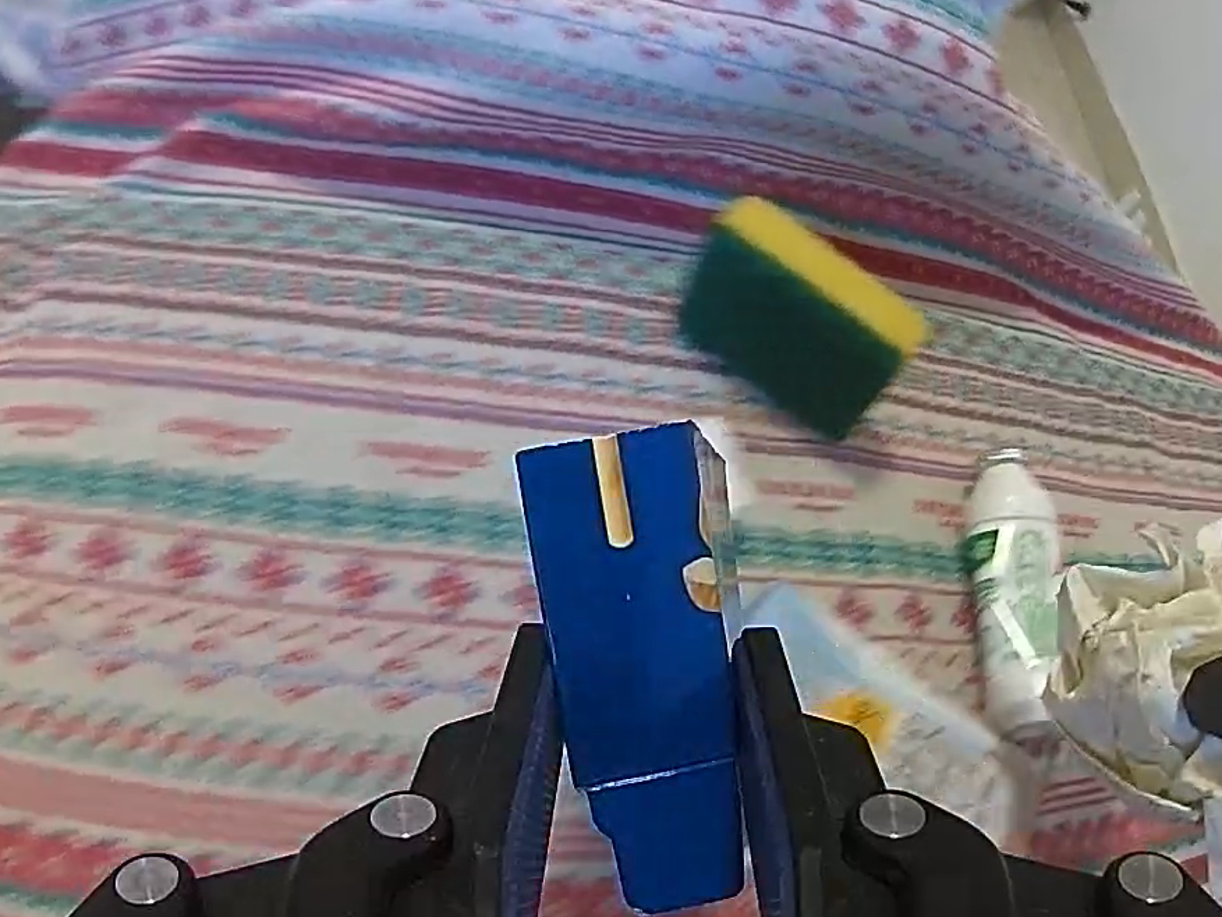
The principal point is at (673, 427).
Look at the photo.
What is the position of the white bottle expressed in the camera frame? Axes: x right, y up, z backward. Answer in mm.
(131, -60, -298)

Tell me the x, y and z of the sponge as seen from the camera, in mm, with x right, y up, z backward.
(53, 43, -311)

